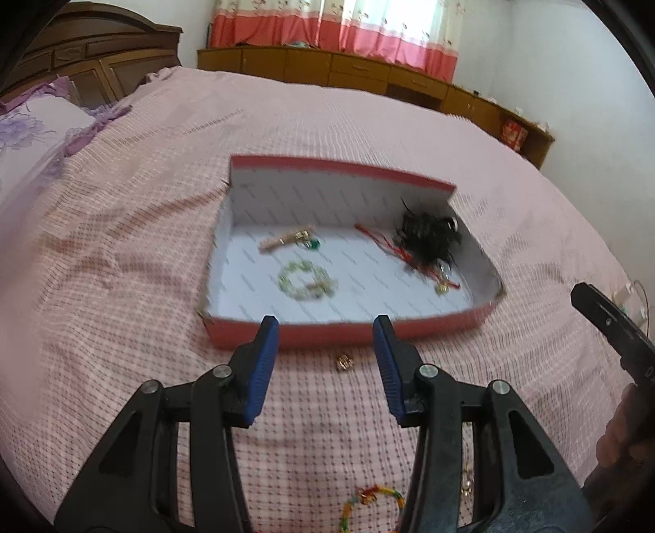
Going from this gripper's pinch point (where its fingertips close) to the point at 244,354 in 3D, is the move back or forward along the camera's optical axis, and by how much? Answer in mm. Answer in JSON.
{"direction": "back", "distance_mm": 45}

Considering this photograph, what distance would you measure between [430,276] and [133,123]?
71.0cm

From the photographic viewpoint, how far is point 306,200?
0.277m

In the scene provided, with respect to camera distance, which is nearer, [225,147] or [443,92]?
[225,147]

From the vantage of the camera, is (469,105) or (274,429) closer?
(274,429)

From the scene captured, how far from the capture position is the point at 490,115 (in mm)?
1645

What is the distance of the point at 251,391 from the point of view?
71 millimetres

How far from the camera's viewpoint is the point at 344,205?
0.290m

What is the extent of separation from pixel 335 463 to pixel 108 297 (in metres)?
0.244

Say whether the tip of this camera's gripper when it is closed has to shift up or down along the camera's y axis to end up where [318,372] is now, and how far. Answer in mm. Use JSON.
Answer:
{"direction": "down", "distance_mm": 47}

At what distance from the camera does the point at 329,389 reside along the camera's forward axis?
0.166 m

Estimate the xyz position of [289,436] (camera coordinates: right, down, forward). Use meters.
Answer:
(-0.022, 0.115, 0.137)

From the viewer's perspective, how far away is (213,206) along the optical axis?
28.9 centimetres

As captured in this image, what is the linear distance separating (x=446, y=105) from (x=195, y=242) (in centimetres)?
252.1

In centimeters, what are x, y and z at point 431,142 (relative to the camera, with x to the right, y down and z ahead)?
(32.2, -35.8, 63.9)

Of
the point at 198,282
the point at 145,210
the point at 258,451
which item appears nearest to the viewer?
the point at 258,451

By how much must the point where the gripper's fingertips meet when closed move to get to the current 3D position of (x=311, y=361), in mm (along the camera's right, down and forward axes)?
(-9, 40, 51)

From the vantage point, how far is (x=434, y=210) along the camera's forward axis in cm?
30.4

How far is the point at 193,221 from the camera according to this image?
26.5 centimetres

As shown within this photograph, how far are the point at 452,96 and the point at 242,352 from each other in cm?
262.5

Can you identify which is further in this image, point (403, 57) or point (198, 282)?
point (403, 57)

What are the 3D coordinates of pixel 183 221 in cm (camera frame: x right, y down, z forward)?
(-16.4, -4.8, 26.0)

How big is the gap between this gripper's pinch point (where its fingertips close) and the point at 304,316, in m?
0.083

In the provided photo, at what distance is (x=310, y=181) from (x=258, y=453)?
9.87 inches

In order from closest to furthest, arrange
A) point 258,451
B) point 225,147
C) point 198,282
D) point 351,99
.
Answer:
point 258,451
point 198,282
point 225,147
point 351,99

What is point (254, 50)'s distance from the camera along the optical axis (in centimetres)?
144.2

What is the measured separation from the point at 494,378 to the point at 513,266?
205 millimetres
